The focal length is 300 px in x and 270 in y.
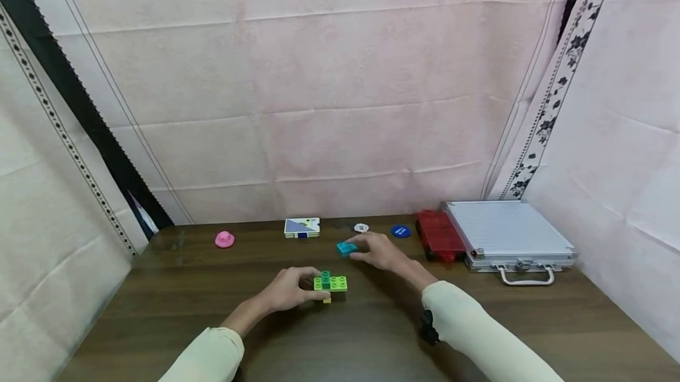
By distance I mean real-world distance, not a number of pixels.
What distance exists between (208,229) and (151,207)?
6.17 inches

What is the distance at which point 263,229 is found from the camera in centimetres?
80.6

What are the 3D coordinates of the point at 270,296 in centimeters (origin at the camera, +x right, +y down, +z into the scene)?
(-11.6, 19.7, 50.3)

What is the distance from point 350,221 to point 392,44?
0.496m

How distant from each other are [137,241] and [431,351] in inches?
28.81

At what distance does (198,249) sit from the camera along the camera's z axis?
2.442ft

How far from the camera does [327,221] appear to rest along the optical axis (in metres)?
0.857

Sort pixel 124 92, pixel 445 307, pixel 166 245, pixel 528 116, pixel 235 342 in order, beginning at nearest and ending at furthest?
pixel 235 342, pixel 445 307, pixel 124 92, pixel 528 116, pixel 166 245

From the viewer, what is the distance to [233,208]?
2.583ft

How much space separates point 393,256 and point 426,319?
0.438 ft

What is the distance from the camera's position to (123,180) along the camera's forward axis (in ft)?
2.254

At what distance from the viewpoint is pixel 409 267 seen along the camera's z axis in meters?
0.564

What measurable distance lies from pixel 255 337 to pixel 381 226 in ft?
1.408

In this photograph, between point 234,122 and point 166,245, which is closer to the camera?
point 234,122

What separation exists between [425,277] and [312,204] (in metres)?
0.360

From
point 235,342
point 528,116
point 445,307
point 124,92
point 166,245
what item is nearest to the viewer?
point 235,342

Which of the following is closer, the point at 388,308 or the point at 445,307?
the point at 445,307

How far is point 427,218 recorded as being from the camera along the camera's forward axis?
0.804m

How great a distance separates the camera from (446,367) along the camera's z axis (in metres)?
0.511

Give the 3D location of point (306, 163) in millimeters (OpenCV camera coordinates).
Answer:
(-79, -71, 715)

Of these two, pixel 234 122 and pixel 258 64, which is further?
pixel 234 122

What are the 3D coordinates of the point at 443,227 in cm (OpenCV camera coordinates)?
(25.3, 9.9, 77.0)

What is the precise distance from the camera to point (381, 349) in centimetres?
52.2
